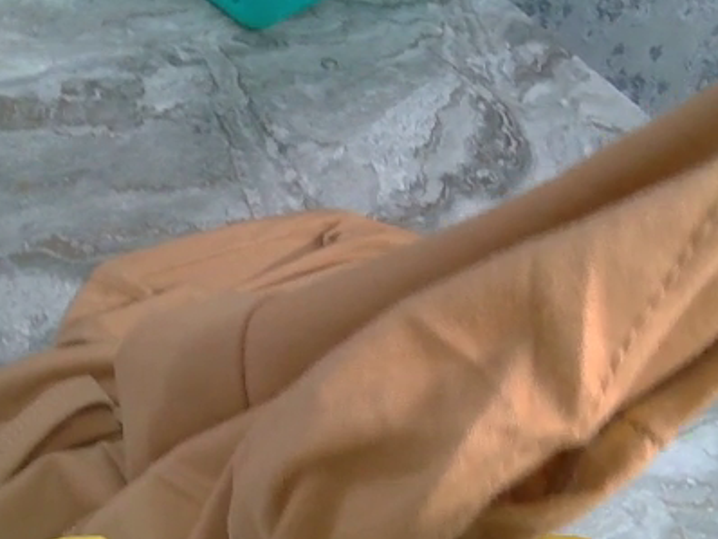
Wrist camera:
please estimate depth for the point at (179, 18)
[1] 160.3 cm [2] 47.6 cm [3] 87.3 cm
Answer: 2
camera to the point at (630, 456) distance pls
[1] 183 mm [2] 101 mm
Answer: 2
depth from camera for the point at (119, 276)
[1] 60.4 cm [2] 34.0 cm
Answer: 2
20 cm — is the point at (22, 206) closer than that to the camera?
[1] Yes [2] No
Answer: 2
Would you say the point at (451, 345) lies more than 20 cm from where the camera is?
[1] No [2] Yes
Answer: 1
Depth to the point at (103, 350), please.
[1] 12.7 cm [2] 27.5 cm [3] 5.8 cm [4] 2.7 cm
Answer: 2
